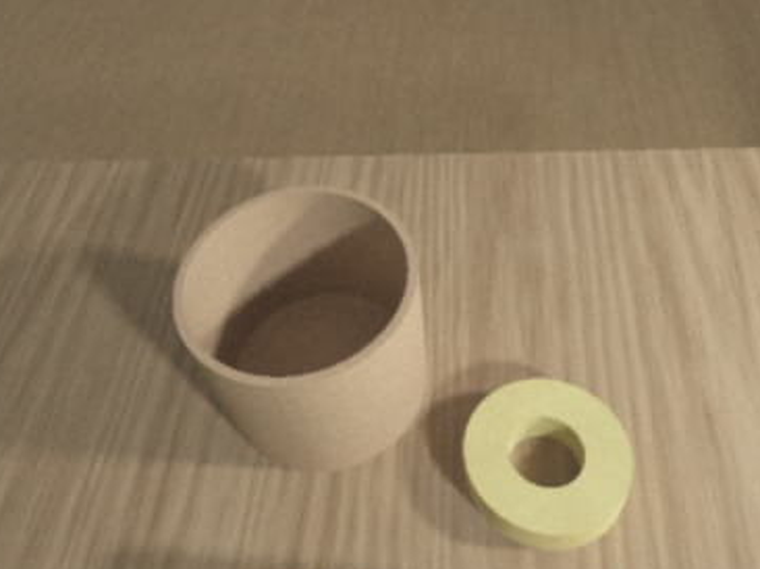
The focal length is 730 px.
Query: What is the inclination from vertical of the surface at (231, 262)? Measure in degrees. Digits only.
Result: 1
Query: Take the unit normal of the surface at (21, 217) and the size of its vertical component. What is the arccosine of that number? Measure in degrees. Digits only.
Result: 0
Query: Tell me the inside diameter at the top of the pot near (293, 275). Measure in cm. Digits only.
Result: 9.8
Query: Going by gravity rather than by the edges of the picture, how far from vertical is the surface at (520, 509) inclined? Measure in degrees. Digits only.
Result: 89
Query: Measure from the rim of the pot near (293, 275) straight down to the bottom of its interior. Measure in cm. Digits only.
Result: 8.0
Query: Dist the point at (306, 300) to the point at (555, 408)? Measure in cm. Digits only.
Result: 14.4
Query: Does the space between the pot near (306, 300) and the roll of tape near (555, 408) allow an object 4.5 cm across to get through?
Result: No
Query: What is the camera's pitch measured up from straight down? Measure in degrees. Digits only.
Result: 37
